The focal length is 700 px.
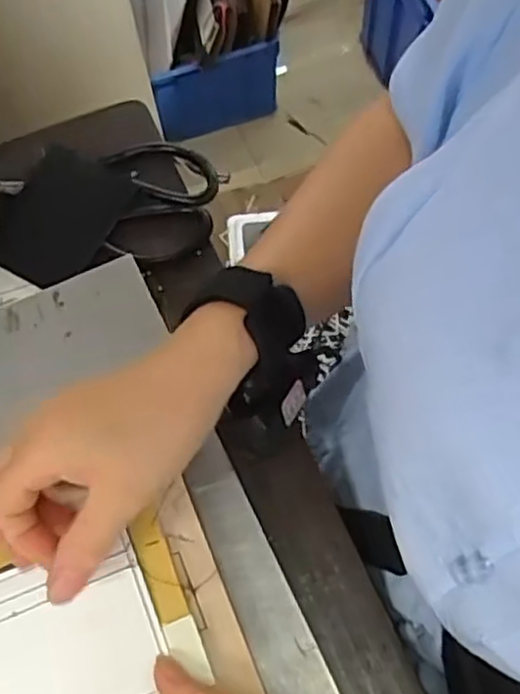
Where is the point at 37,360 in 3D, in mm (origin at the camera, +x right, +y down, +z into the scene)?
(-137, 8, 429)

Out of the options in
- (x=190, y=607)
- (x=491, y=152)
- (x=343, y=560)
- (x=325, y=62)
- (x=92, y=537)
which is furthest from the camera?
(x=325, y=62)

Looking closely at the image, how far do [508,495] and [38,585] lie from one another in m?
0.227

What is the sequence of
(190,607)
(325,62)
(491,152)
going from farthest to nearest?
1. (325,62)
2. (190,607)
3. (491,152)

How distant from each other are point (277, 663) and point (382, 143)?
0.278 meters

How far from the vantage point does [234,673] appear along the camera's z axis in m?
0.335

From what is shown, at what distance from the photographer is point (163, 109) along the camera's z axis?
1663mm

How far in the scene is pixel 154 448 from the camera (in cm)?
30.7

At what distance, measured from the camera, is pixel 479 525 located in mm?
272

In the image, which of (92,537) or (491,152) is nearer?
(491,152)

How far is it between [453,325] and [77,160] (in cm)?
35.0

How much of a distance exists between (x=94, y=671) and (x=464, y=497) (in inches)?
7.63

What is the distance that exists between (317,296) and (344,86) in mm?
1736

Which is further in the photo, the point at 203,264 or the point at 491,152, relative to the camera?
the point at 203,264

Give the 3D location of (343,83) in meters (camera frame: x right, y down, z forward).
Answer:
(0.228, -0.722, 1.952)

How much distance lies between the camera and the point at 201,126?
1.781 m

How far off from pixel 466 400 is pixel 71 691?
0.749ft

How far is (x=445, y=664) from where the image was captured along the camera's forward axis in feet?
1.232

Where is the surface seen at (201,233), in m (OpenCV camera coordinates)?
(-0.041, -0.080, 0.494)

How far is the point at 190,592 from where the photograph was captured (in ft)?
1.160

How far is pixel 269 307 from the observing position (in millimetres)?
340

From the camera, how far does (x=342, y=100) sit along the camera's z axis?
1.937 m

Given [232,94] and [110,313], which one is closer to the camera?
[110,313]
